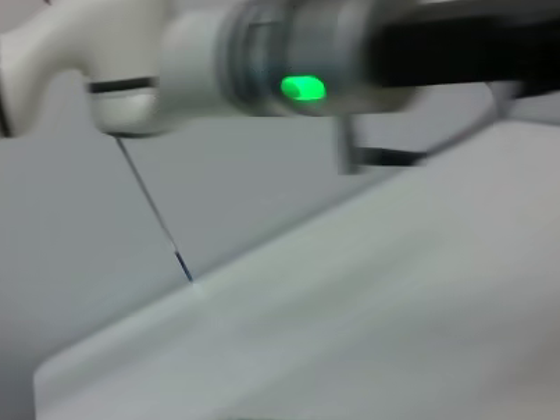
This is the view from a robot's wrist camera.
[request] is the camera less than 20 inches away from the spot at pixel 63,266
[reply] no
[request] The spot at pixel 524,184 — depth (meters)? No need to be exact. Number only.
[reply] 0.79
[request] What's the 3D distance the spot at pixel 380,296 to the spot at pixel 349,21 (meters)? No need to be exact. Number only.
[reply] 0.32
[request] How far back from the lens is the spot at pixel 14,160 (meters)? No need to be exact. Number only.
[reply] 0.81
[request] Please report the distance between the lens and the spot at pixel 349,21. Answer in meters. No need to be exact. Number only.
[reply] 0.42
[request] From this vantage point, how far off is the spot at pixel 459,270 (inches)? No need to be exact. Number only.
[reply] 27
